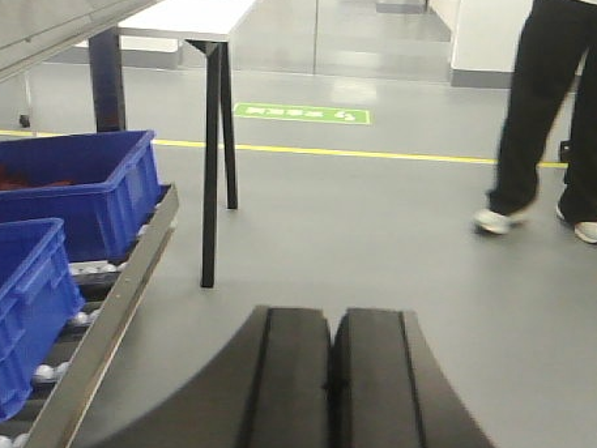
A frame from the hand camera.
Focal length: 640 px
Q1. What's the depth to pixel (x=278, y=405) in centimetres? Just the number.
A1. 9

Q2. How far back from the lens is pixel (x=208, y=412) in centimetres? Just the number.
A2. 9

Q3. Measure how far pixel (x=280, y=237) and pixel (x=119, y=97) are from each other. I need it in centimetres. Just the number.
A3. 78

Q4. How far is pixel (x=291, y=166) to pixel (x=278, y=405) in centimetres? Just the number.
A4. 266

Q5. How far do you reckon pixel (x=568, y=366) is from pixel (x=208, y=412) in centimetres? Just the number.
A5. 167

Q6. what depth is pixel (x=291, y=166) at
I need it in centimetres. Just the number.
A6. 274

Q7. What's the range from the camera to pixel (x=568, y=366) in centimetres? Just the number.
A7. 158

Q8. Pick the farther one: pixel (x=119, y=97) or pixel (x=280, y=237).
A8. pixel (x=280, y=237)

